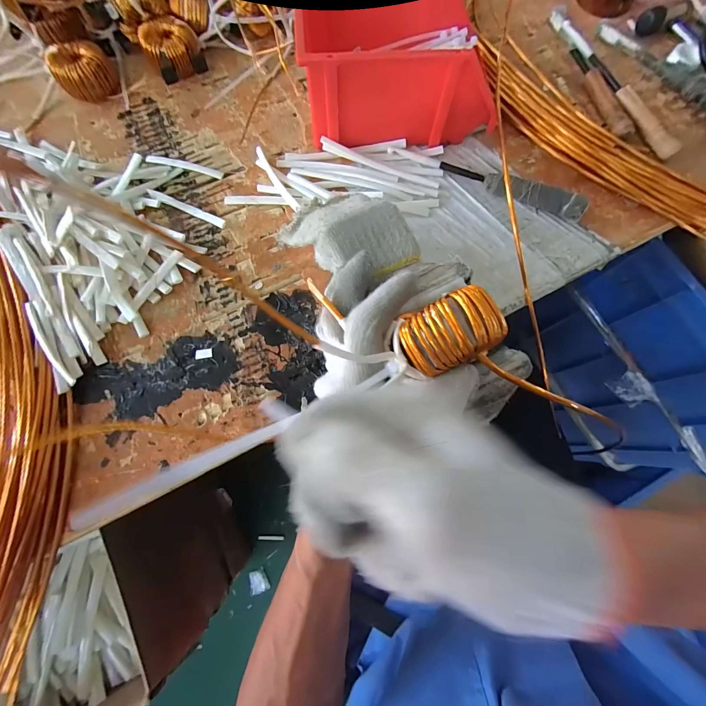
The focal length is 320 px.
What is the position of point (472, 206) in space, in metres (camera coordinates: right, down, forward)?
(0.159, -0.194, 0.428)

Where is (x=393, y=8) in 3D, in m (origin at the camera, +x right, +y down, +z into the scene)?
(0.054, -0.462, 0.432)

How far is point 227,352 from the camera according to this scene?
14.46 inches

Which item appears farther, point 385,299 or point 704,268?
point 704,268

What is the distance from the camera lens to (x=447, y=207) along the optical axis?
0.426 m

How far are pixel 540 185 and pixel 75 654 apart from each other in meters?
1.031

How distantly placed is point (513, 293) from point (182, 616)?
0.711 meters

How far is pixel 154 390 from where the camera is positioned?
352 mm

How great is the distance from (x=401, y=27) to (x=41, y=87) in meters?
0.533

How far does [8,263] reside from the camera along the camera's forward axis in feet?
1.181

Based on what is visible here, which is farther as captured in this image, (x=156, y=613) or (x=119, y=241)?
(x=156, y=613)

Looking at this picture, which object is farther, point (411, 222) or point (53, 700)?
point (53, 700)

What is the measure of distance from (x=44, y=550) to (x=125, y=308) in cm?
24.6

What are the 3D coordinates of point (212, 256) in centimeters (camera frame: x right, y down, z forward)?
(-17.4, -12.0, 39.9)

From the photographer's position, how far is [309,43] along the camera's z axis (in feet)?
1.425

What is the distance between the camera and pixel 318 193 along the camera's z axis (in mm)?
418

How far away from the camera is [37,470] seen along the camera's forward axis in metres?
0.312

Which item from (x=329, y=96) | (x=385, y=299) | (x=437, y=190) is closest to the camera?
(x=385, y=299)

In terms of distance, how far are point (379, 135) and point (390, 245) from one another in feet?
0.826

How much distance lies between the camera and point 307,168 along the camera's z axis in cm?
42.7

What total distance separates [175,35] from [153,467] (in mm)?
574

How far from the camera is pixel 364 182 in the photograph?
1.391ft

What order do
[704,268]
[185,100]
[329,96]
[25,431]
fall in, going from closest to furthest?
1. [25,431]
2. [329,96]
3. [185,100]
4. [704,268]
